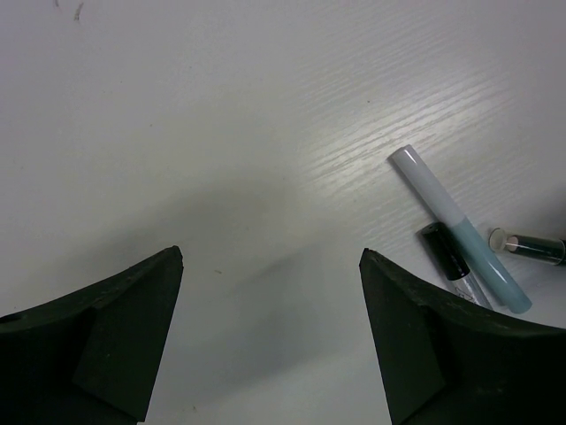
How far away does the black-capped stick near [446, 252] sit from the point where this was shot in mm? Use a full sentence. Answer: Along the camera's viewing axis, the black-capped stick near [446, 252] is 208 millimetres out.
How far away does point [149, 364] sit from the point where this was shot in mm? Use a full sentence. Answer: Along the camera's viewing axis, point [149, 364] is 116 millimetres out.
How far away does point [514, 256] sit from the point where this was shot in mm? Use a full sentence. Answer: Along the camera's viewing axis, point [514, 256] is 214 millimetres out.
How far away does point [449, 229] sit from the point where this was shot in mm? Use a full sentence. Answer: Along the camera's viewing axis, point [449, 229] is 210 millimetres out.
